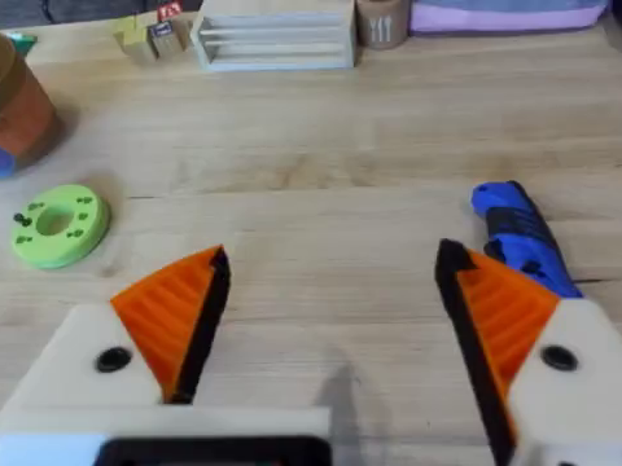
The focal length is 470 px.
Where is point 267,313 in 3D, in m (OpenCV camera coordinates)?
(-0.037, 0.069, 0.406)

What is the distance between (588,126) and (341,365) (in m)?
0.339

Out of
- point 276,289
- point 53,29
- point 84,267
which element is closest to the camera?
point 276,289

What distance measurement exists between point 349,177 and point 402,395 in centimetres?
21.2

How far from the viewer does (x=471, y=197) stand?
0.438 meters

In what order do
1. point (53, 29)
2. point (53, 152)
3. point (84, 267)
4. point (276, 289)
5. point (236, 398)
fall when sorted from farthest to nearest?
point (53, 29)
point (53, 152)
point (84, 267)
point (276, 289)
point (236, 398)

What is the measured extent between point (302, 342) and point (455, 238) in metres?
0.162

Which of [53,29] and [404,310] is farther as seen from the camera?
[53,29]

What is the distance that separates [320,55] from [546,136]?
26.5 centimetres

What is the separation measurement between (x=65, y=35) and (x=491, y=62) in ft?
1.875

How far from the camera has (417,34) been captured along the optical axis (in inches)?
22.33

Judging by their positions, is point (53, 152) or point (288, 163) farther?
point (53, 152)

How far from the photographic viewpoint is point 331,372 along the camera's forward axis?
373 mm

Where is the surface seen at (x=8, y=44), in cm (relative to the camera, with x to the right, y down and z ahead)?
(-31.5, -19.7, 50.0)

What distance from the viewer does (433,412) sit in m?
0.346

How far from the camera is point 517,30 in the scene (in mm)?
538

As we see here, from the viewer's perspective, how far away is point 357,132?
1.637 ft

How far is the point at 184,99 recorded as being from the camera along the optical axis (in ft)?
1.853

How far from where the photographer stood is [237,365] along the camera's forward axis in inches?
15.20

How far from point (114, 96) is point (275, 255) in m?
0.319

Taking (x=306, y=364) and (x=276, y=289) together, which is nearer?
(x=306, y=364)

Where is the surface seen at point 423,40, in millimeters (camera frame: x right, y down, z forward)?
(134, -230, 561)

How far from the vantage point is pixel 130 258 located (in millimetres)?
456
